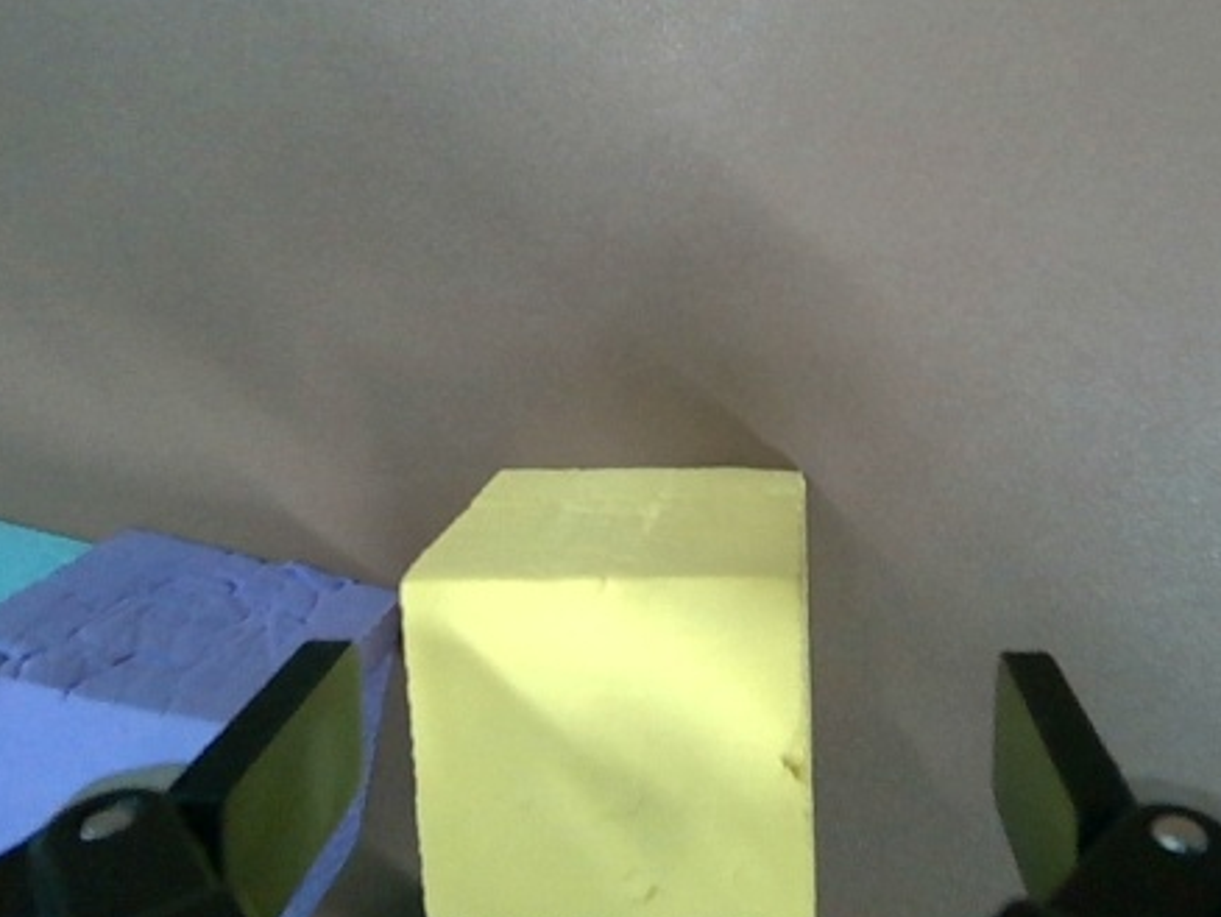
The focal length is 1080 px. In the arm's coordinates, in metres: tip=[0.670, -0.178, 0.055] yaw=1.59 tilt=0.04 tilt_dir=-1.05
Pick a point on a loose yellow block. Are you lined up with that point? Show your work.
Loose yellow block: pixel (614, 720)
Going straight down, the gripper lands at: (679, 707)
Gap right in the image: about -0.010 m
Gap up in the image: about -0.002 m
Image right, in the arm's axes = (cos(yaw), sin(yaw)) = (cos(1.59), sin(1.59)) = (-0.019, 1.000)
Image up, in the arm's axes = (-sin(yaw), cos(yaw)) = (-1.000, -0.019)
Move = gap right * image right + gap up * image up = -0.010 * (-0.019, 1.000) + (-0.002) * (-1.000, -0.019) = (0.002, -0.010) m
New position = tip + move = (0.670, -0.178) + (0.002, -0.010) = (0.672, -0.188) m
Distance to move = sqrt(0.002^2 + (-0.010)^2) = 0.010 m
Lined up (within 0.02 m)? 0.010 < 0.02, so yes
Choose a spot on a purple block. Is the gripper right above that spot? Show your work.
Purple block: pixel (112, 689)
Going straight down, the gripper lands at: (679, 707)
Gap right in the image: about -0.093 m
Gap up in the image: about 0.000 m
Image right, in the arm's axes = (cos(yaw), sin(yaw)) = (cos(1.59), sin(1.59)) = (-0.019, 1.000)
Image up, in the arm's axes = (-sin(yaw), cos(yaw)) = (-1.000, -0.019)
Move = gap right * image right + gap up * image up = -0.093 * (-0.019, 1.000) + 0.000 * (-1.000, -0.019) = (0.002, -0.093) m
New position = tip + move = (0.670, -0.178) + (0.002, -0.093) = (0.672, -0.271) m
Distance to move = sqrt(0.002^2 + (-0.093)^2) = 0.093 m
Lined up (within 0.02 m)? 0.093 >= 0.02, so no
